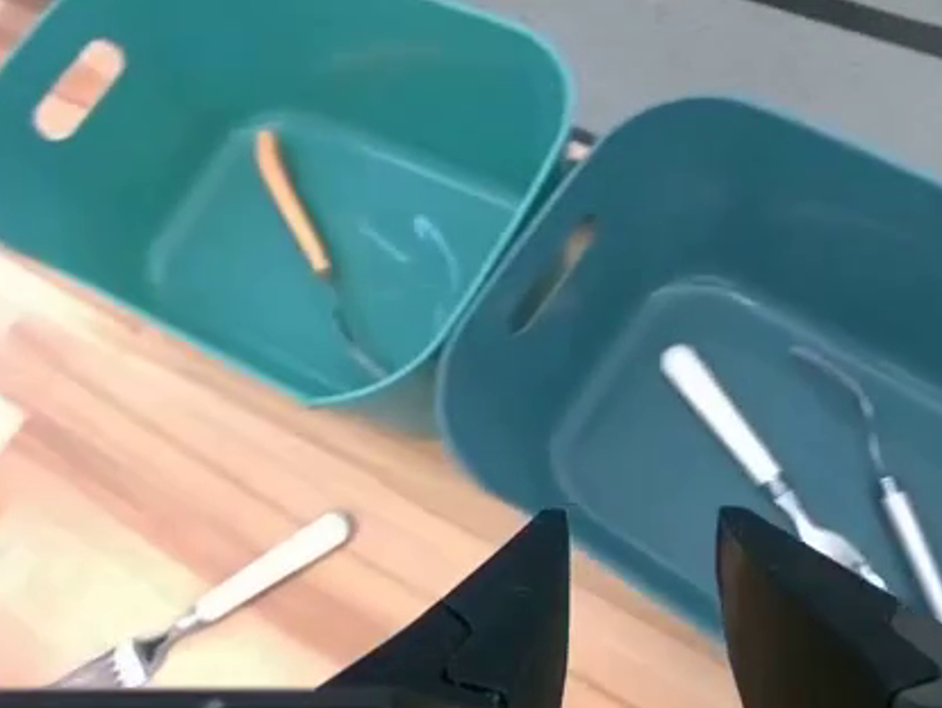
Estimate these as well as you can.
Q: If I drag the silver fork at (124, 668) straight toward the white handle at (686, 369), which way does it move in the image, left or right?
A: right
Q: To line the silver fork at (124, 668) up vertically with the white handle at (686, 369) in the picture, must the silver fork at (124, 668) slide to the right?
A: yes
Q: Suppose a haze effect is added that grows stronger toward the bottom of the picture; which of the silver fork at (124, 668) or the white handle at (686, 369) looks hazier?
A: the silver fork
